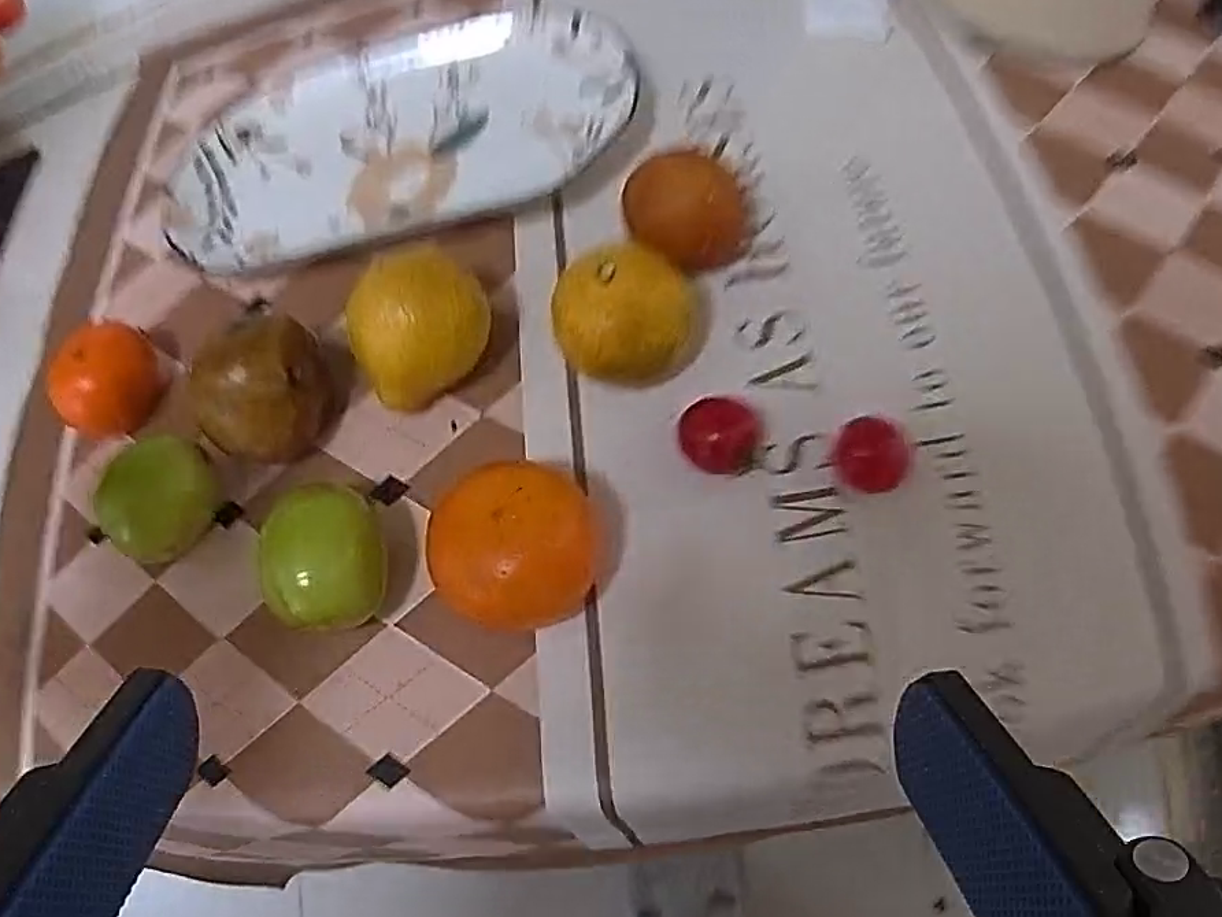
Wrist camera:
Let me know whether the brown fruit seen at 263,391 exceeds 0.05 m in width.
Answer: yes
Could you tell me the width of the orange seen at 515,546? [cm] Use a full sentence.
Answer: The estimated width of the orange seen at 515,546 is 6.2 cm.
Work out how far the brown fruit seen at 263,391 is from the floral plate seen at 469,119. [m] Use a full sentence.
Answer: A straight line from the brown fruit seen at 263,391 to the floral plate seen at 469,119 would be 0.199 m long.
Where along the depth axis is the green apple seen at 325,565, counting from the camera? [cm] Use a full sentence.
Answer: In camera coordinates, the green apple seen at 325,565 has a depth of 30.5 cm.
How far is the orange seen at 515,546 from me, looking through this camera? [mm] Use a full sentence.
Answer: The orange seen at 515,546 appears at a camera distance of 288 mm.
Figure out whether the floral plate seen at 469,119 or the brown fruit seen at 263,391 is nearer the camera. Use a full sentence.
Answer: Weighing the brown fruit seen at 263,391 against the floral plate seen at 469,119 for camera distance, the nearer is the brown fruit.
